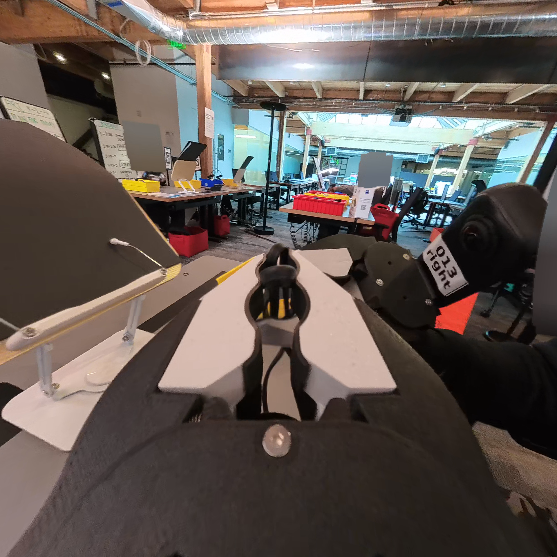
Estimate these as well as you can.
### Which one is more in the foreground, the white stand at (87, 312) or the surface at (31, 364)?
white stand at (87, 312)

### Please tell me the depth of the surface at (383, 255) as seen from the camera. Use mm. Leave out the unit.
189

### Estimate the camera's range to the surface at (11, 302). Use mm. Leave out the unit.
262

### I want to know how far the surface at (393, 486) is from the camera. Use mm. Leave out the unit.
43

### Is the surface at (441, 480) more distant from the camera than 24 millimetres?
yep

